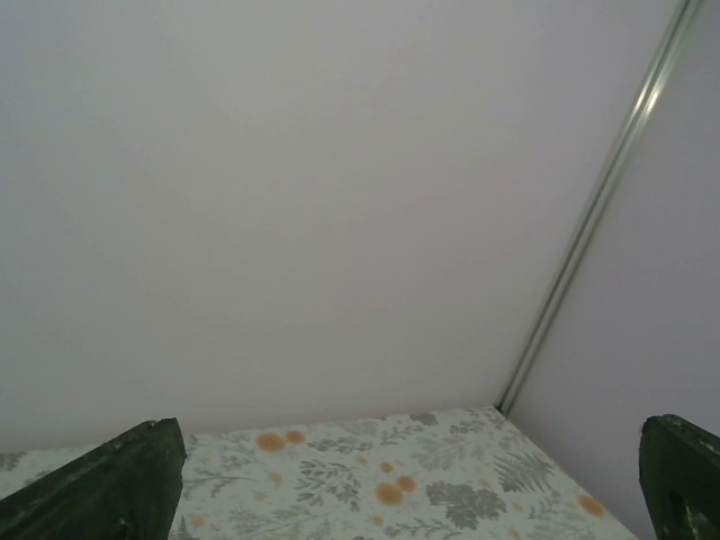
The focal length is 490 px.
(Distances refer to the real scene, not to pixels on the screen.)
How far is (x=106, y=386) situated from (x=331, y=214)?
335 millimetres

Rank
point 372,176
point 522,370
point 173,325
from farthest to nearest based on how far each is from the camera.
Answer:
1. point 522,370
2. point 372,176
3. point 173,325

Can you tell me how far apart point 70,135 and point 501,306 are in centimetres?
70.3

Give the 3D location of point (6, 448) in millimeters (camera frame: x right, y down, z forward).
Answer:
(-388, 197, 566)

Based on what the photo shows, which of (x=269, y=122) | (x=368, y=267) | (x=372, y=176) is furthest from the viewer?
(x=368, y=267)

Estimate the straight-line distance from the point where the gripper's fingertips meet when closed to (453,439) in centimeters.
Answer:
80.3

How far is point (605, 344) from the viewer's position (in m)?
0.855

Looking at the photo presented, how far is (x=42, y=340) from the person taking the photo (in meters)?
0.537

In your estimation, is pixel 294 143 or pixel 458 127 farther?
pixel 458 127

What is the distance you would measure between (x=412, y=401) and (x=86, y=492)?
83.7 centimetres

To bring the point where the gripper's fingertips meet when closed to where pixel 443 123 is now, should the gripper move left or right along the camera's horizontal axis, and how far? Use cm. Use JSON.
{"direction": "right", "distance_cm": 10.6}

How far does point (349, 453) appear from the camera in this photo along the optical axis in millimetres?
726

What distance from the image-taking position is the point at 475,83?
653mm

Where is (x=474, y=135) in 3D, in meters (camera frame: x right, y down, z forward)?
(0.166, -0.194, 0.691)

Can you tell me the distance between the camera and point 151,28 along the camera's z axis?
1.519ft

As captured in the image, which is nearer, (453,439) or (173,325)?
(173,325)

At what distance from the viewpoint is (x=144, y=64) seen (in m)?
0.474

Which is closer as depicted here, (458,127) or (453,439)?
(458,127)

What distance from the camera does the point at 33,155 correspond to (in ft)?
1.528

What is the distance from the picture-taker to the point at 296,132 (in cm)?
56.9

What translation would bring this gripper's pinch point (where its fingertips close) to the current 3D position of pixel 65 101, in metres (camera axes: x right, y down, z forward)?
(-0.275, -0.186, 0.364)

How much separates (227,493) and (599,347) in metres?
0.670

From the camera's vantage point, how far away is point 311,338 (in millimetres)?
705

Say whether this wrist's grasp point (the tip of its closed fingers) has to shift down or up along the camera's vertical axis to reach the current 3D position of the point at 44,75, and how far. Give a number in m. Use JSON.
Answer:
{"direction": "up", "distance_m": 0.204}

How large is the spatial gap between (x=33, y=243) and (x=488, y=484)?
68.4 centimetres

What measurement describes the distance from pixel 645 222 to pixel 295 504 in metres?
0.722

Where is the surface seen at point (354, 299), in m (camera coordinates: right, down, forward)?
(-0.006, 0.043, 0.717)
